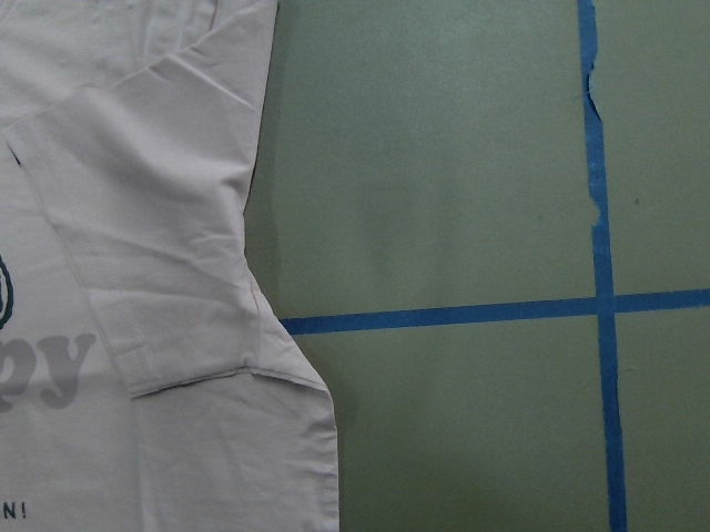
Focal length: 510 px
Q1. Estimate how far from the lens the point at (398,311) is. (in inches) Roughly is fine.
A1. It's roughly 12 in from the lens.

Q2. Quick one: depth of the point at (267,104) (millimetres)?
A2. The depth is 298 mm.

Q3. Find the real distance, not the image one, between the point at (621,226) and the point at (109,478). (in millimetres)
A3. Roughly 328 mm in a straight line.

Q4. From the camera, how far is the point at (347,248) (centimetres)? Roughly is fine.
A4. 30 cm or so.

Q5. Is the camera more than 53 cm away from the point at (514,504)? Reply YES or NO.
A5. NO.

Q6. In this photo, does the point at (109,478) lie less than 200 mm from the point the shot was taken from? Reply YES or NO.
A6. NO.

